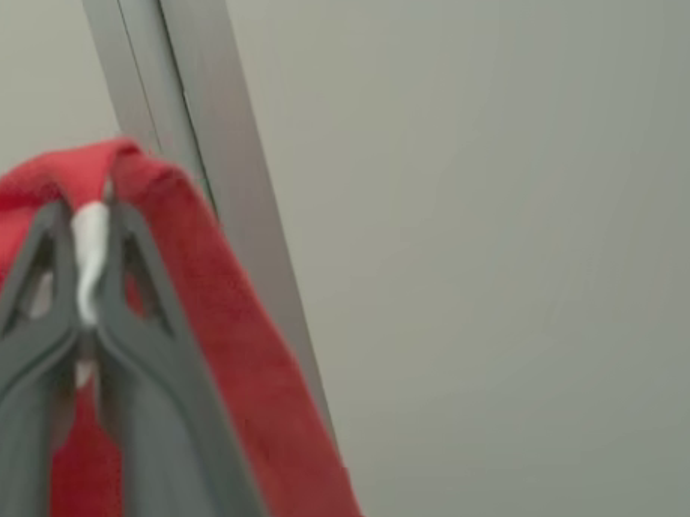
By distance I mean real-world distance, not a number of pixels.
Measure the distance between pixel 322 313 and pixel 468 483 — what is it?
121mm

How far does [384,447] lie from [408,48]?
0.710ft

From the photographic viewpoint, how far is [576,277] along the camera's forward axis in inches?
16.15

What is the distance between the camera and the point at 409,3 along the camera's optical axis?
1.194 ft

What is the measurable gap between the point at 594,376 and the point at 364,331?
0.11 metres

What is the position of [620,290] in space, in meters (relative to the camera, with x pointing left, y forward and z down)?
(-0.125, 0.412, 0.013)

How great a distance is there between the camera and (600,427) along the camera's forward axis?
438mm

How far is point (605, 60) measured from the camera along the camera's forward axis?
374 millimetres

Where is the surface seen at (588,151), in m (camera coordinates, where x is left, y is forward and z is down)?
(-0.107, 0.389, -0.051)

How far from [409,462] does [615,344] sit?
12.0cm

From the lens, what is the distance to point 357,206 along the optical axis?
398 millimetres

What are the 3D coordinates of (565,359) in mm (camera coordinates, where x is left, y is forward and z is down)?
(-104, 425, 48)

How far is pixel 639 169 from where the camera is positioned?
1.284 feet

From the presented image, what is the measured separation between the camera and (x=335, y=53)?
372 mm

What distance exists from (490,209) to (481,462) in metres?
0.14

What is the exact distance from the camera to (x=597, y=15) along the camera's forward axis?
36.7cm

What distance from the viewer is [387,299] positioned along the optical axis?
1.365 feet

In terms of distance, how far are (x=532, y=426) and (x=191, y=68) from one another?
256 millimetres
